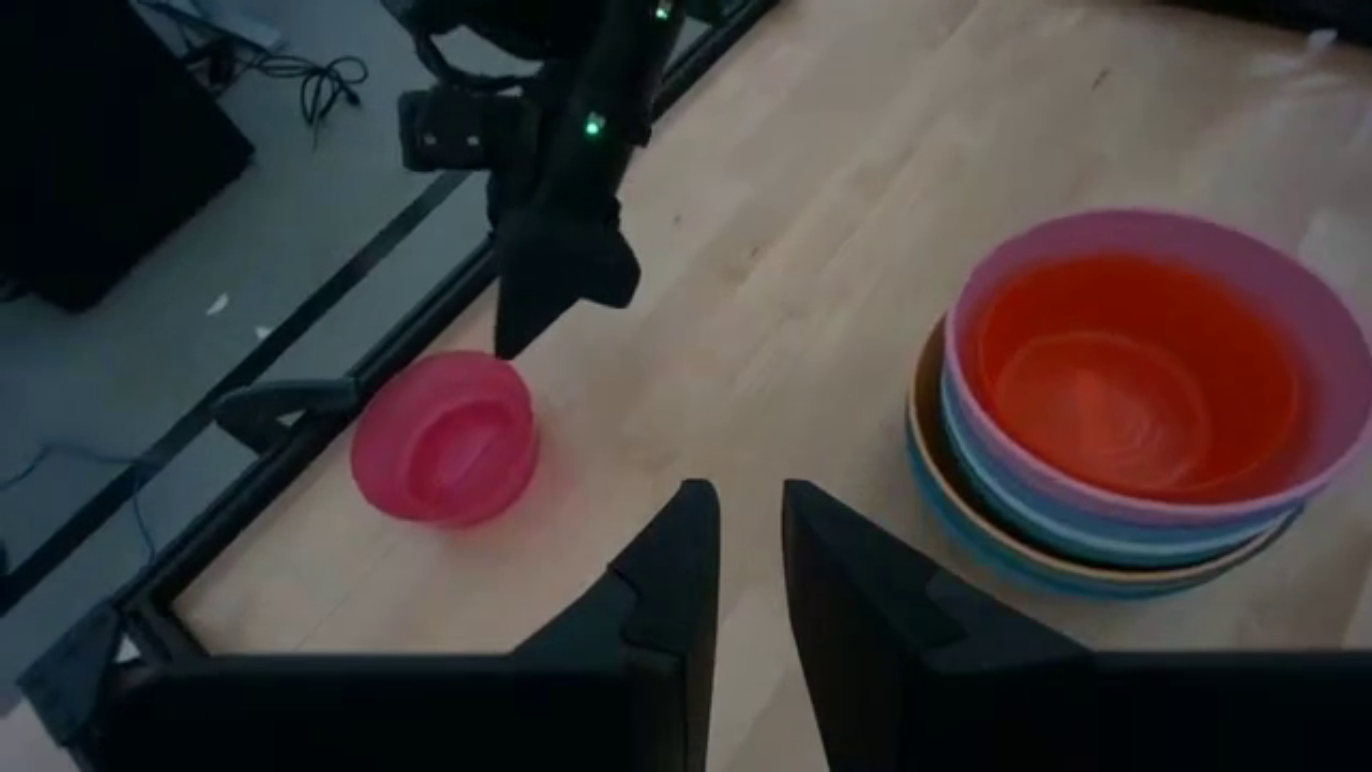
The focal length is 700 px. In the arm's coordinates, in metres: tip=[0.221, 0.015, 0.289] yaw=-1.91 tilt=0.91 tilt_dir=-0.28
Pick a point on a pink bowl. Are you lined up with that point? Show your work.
Pink bowl: at (1180, 239)
Where the gripper would land if it went straight down: (761, 729)
Gap right in the image ≈ 0.198 m
Gap up in the image ≈ 0.180 m
Image right, in the arm's axes = (cos(yaw), sin(yaw)) = (cos(-1.91), sin(-1.91)) = (-0.333, -0.943)
Image up, in the arm's axes = (-sin(yaw), cos(yaw)) = (0.943, -0.333)
Move = gap right × image right + gap up × image up = 0.198 × (-0.333, -0.943) + 0.180 × (0.943, -0.333) = (0.104, -0.247) m
New position = tip + move = (0.221, 0.015) + (0.104, -0.247) = (0.325, -0.232) m
Distance to move = √(0.104² + (-0.247)²) = 0.268 m
Lined up (within 0.02 m)? 0.268 ≥ 0.02, so no
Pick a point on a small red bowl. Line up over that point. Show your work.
Small red bowl: at (444, 442)
Where the gripper would land if it went straight down: (761, 729)
Gap right in the image ≈ -0.207 m
Gap up in the image ≈ 0.182 m
Image right, in the arm's axes = (cos(yaw), sin(yaw)) = (cos(-1.91), sin(-1.91)) = (-0.333, -0.943)
Image up, in the arm's axes = (-sin(yaw), cos(yaw)) = (0.943, -0.333)
Move = gap right × image right + gap up × image up = -0.207 × (-0.333, -0.943) + 0.182 × (0.943, -0.333) = (0.241, 0.135) m
New position = tip + move = (0.221, 0.015) + (0.241, 0.135) = (0.462, 0.150) m
Distance to move = √(0.241² + 0.135²) = 0.276 m
Lined up before the move (within 0.02 m)? 0.276 ≥ 0.02, so no
